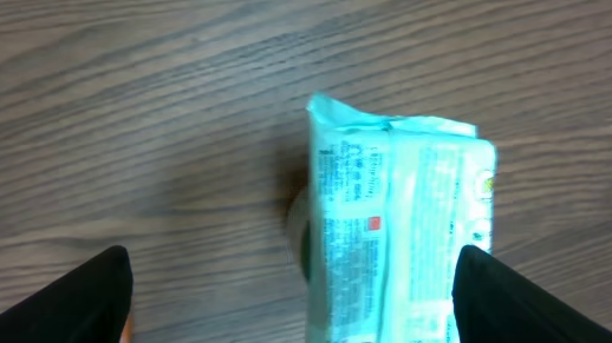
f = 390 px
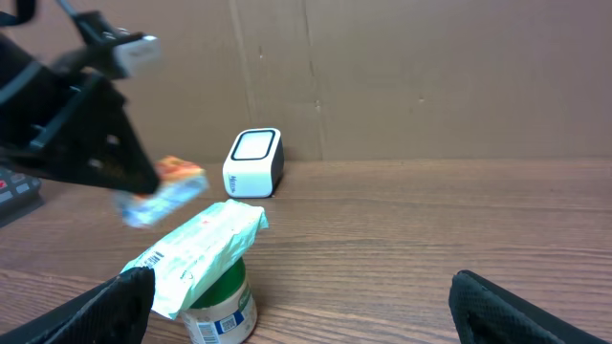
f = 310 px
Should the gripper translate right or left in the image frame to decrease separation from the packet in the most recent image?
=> left
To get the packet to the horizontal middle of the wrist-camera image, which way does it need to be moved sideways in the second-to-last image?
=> left
